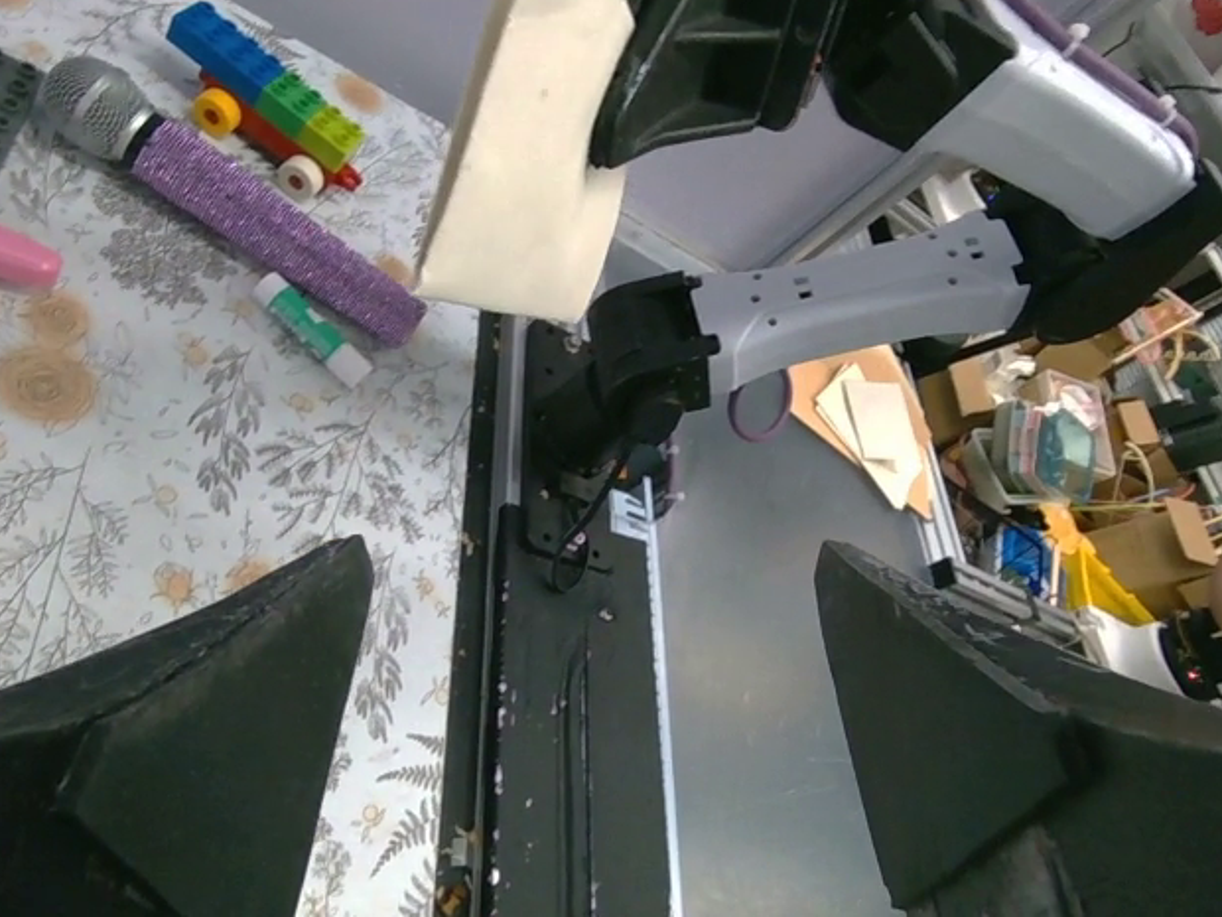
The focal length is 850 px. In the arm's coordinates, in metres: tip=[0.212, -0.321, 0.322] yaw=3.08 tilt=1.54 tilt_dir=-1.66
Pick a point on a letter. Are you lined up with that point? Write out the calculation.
Letter: at (531, 148)
Spot straight below the gripper: (150, 868)
Offset right in the image ≈ -0.033 m, after correcting for the viewing angle (in raw pixels, the point is right of the landing spot)
Offset up in the image ≈ 0.061 m
Image right, in the arm's axes = (cos(yaw), sin(yaw)) = (cos(3.08), sin(3.08)) = (-0.998, 0.062)
Image up, in the arm's axes = (-sin(yaw), cos(yaw)) = (-0.062, -0.998)
Move = offset right * image right + offset up * image up = -0.033 * (-0.998, 0.062) + 0.061 * (-0.062, -0.998) = (0.029, -0.063) m
New position = tip + move = (0.212, -0.321) + (0.029, -0.063) = (0.241, -0.384) m
Length of the move = sqrt(0.029^2 + (-0.063)^2) = 0.069 m
Lined up (within 0.02 m)? 0.069 >= 0.02, so no
